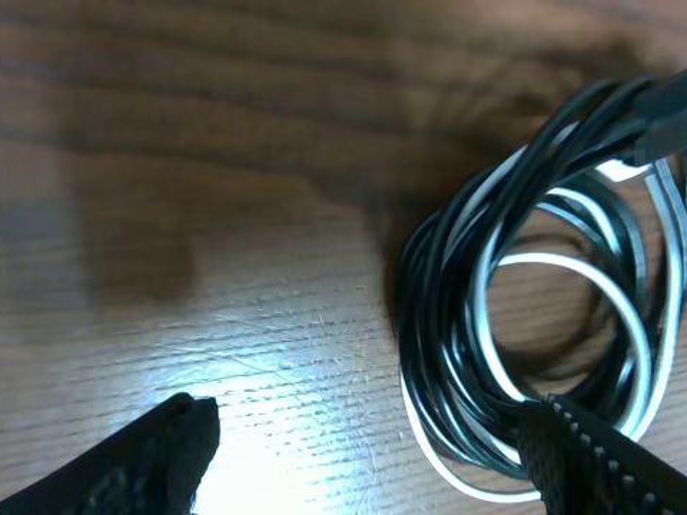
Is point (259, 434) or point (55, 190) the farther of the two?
point (259, 434)

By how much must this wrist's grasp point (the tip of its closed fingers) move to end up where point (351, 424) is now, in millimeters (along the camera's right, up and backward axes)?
(-2, -17, -48)

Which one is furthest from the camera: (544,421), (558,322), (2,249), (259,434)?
(558,322)

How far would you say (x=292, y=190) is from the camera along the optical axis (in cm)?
12.6

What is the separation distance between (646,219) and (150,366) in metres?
0.17

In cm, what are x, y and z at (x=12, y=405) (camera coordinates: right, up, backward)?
(-8.1, -3.6, -11.8)

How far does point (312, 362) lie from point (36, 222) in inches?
3.06

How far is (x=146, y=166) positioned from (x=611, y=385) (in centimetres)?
15.3

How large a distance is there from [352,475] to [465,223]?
8.7 cm

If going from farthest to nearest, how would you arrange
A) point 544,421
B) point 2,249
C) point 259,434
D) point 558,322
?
point 558,322
point 259,434
point 2,249
point 544,421

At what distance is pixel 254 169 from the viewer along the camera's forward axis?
0.401ft

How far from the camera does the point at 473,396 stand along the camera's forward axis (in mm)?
124

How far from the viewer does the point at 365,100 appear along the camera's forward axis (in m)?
0.13

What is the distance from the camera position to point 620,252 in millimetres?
141

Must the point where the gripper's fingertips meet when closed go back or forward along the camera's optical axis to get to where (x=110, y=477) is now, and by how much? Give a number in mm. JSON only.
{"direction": "back", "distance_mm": 29}

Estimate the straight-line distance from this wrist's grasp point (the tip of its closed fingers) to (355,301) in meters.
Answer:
0.05

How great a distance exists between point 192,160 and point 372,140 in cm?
4.8

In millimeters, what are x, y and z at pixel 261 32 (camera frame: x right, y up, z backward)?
(-20, 56, -117)

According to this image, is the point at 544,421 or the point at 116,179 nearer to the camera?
the point at 544,421

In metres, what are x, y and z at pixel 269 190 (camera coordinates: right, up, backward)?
(-0.019, 0.018, -0.124)

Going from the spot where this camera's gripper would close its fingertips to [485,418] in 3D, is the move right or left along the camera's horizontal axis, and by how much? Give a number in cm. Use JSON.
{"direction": "right", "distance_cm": 3.5}

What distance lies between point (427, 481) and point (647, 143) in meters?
0.12

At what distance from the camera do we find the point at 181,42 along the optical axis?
0.371 ft

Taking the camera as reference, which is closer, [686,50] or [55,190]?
[55,190]

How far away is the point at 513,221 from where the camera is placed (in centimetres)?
11.6

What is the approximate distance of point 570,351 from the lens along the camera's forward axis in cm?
16.0

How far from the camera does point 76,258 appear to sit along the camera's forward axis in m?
0.12
